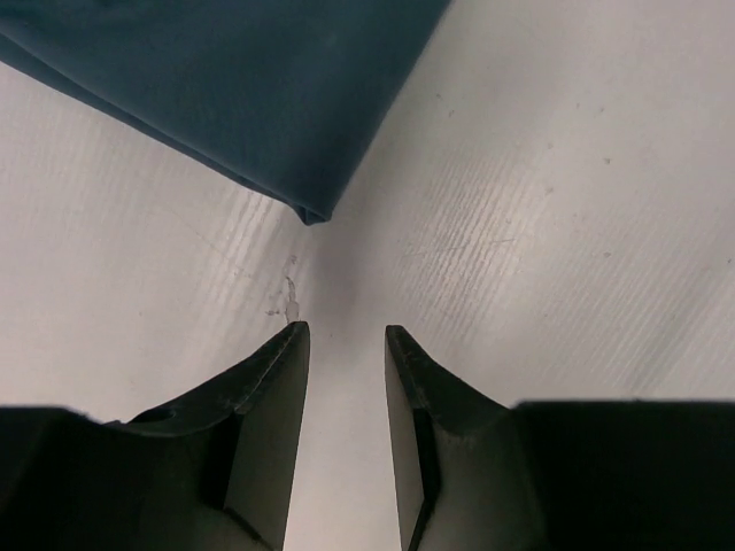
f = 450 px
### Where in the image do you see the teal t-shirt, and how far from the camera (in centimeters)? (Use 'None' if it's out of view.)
(x=230, y=80), 15.8 centimeters

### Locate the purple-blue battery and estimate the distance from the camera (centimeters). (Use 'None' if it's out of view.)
None

